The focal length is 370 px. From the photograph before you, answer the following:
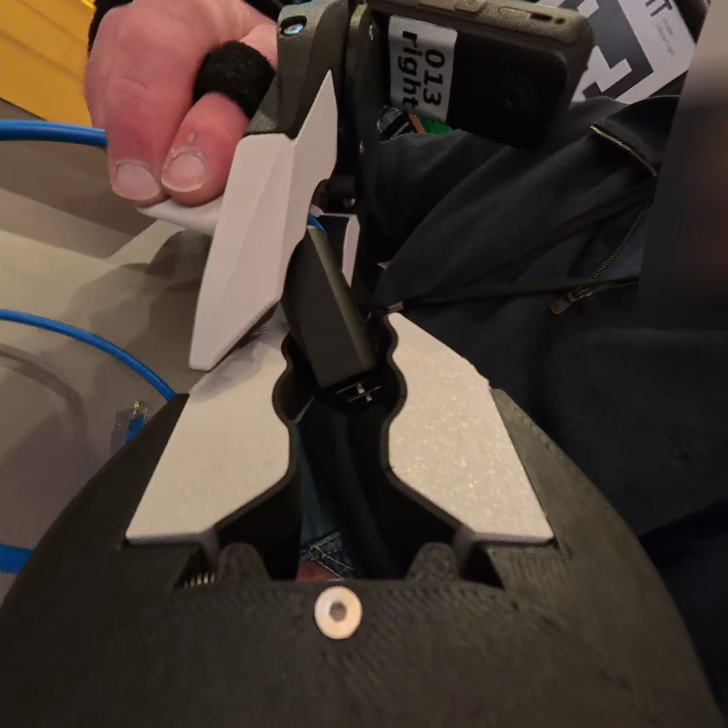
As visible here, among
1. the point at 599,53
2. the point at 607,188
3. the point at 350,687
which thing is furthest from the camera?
the point at 599,53

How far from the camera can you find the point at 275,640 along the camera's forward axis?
47mm

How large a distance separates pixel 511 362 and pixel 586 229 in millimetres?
130

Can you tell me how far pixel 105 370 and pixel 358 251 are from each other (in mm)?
178

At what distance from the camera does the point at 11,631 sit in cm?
4.9

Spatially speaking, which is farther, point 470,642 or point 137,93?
point 137,93

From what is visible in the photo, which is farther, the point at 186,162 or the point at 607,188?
the point at 607,188

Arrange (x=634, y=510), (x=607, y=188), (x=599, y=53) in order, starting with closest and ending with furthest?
(x=634, y=510)
(x=607, y=188)
(x=599, y=53)

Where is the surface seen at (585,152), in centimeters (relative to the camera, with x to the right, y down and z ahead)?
(19.4, -18.8, 34.0)

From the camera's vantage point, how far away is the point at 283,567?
0.274 metres

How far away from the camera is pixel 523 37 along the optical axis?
136 mm

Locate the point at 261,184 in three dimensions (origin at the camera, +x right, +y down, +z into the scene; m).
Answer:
(-0.027, -0.047, 0.094)

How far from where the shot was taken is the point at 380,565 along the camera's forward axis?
301mm

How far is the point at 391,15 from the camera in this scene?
149 millimetres

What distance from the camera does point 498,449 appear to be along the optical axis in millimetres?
79

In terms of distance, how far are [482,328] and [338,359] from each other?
0.246 m

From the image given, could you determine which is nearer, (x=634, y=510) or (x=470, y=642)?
(x=470, y=642)

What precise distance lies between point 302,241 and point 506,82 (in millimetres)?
111

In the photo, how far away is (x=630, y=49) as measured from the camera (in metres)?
0.530

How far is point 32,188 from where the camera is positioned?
0.800ft

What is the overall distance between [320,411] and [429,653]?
11.82 inches

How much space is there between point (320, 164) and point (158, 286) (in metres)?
0.229

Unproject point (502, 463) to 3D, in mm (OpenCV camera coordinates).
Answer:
(27, 20, 76)
